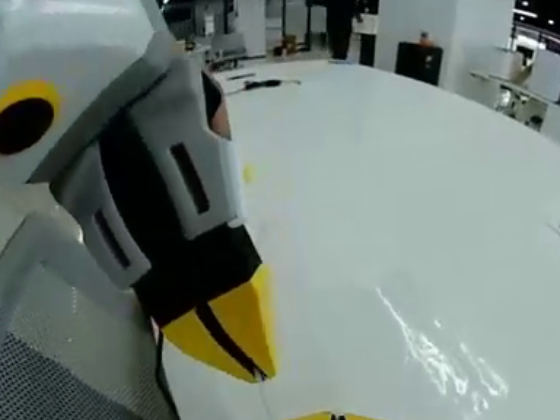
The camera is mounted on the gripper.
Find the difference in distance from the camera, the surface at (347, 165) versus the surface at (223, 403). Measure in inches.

12.1 in.

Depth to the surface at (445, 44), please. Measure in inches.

78.0 in.

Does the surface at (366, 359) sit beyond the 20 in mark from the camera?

Nope.

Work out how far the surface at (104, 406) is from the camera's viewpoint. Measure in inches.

7.1 in.

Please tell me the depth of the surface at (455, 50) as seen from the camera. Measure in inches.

77.3 in.

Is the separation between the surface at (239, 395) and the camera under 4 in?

Nope.

